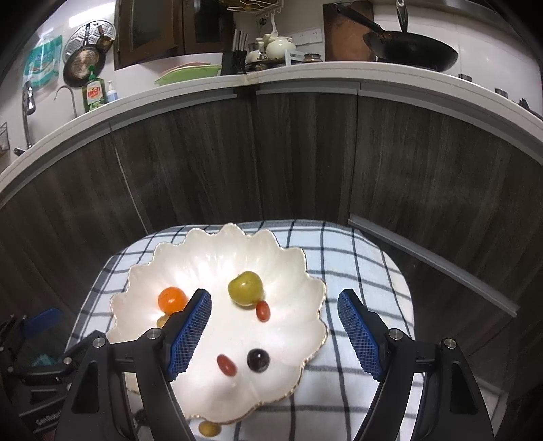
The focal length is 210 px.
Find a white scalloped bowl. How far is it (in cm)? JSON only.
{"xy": [206, 261], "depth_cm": 32.6}
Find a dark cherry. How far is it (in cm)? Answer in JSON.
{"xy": [257, 357], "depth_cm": 20.1}
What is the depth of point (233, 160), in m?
0.670
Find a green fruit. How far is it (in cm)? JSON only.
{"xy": [246, 290], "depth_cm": 26.8}
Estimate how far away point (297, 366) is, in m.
0.175
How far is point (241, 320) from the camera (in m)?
0.266
